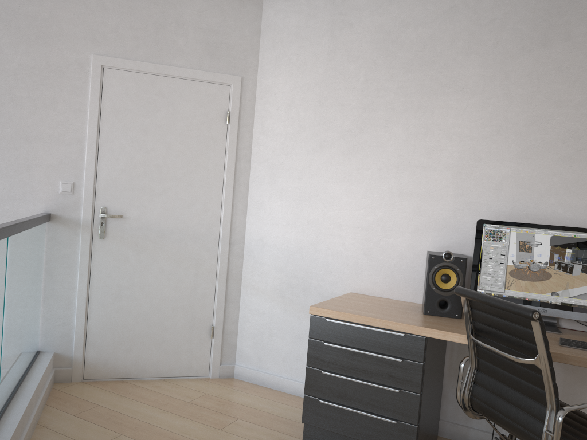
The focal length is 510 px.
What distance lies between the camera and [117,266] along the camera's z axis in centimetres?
338

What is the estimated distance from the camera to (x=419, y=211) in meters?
3.04

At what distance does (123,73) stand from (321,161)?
141 centimetres

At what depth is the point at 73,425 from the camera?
2737mm

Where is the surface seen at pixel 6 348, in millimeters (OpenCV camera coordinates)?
(-1349, 605, 2391)

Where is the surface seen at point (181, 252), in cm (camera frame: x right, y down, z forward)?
(-77, 22, 349)

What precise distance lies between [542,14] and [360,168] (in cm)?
129

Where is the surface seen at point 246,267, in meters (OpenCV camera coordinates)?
(-0.34, 0.34, 3.61)

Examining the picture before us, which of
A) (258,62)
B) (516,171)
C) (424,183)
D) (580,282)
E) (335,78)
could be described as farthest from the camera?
(258,62)

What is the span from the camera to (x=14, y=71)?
3.13 m

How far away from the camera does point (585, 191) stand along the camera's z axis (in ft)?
8.65

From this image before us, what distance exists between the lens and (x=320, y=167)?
3.35 m

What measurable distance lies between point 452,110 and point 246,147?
55.5 inches

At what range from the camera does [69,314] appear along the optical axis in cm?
331

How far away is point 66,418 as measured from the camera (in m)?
2.82

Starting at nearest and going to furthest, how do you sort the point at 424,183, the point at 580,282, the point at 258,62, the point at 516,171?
the point at 580,282
the point at 516,171
the point at 424,183
the point at 258,62

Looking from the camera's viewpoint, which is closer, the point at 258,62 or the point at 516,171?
the point at 516,171

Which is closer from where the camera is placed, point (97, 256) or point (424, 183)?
point (424, 183)

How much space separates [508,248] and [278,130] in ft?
5.48

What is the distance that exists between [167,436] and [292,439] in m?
0.67

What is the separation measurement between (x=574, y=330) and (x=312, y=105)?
6.64 feet

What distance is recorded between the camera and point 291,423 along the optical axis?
2.98 metres

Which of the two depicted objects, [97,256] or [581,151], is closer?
[581,151]
